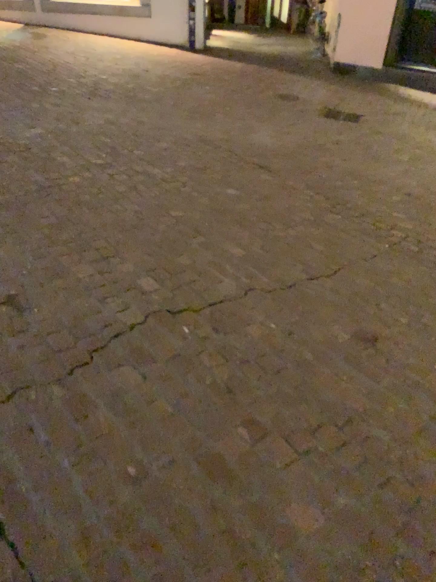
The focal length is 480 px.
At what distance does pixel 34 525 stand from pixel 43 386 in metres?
0.50

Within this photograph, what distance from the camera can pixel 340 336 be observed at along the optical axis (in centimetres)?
219

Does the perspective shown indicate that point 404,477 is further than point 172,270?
No

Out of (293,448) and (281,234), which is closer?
(293,448)

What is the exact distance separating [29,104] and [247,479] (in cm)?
435

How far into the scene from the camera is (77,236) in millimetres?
2584

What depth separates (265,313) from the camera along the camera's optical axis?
88.4 inches

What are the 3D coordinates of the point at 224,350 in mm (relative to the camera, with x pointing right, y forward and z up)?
(32, 1974, -271)

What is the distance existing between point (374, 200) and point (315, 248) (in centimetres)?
121

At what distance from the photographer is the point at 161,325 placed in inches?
80.4

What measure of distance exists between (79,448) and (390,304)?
173 centimetres

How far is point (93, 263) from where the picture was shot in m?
2.37

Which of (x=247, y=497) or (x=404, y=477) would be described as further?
(x=404, y=477)

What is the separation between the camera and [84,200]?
2.99 metres

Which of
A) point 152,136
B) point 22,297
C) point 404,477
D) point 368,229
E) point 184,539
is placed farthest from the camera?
point 152,136

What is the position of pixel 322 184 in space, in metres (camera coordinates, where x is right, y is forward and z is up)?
(0.88, 3.99, 0.84)

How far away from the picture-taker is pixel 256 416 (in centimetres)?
169

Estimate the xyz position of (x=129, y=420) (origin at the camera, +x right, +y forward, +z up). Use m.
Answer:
(-0.29, 1.58, -0.45)

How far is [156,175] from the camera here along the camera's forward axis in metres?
3.56

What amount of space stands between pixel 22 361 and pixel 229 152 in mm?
3113

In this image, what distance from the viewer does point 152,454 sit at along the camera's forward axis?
1.48m

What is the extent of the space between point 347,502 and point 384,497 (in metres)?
0.13

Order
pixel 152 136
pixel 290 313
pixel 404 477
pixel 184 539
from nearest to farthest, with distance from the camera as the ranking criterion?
1. pixel 184 539
2. pixel 404 477
3. pixel 290 313
4. pixel 152 136
